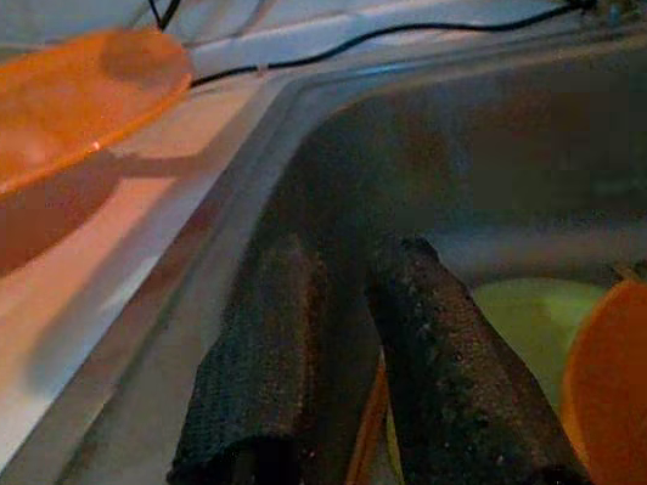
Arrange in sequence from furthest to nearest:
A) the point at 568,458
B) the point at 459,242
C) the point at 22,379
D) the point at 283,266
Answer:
the point at 459,242
the point at 22,379
the point at 283,266
the point at 568,458

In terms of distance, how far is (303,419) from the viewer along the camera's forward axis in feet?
0.19

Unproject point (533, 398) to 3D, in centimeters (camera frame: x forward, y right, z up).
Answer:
(6.1, 2.6, -1.9)

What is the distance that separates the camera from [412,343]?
7.2cm

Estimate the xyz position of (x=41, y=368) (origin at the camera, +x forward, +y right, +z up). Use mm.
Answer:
(170, -99, -44)

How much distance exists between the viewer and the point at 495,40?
14.92 inches

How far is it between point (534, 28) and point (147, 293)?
1.195ft

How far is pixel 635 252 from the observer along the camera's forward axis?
39.1cm

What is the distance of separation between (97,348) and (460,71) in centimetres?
30.6

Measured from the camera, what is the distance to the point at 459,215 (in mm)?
394

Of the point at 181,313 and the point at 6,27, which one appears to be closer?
the point at 181,313

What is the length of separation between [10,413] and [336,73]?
32.7cm

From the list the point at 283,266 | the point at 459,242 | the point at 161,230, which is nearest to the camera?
the point at 283,266

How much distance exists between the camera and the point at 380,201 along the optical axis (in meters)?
0.37

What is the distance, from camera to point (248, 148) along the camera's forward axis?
0.986 feet

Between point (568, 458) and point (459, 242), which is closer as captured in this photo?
point (568, 458)

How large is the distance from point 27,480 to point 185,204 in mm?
155

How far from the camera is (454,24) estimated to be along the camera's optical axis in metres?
0.41

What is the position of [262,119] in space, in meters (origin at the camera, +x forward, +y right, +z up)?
(0.344, -0.044, 0.088)

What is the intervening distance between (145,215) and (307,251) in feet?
0.63

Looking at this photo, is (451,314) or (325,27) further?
(325,27)

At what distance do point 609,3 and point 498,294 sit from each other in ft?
0.75

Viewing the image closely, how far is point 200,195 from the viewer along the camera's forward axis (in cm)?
26.4
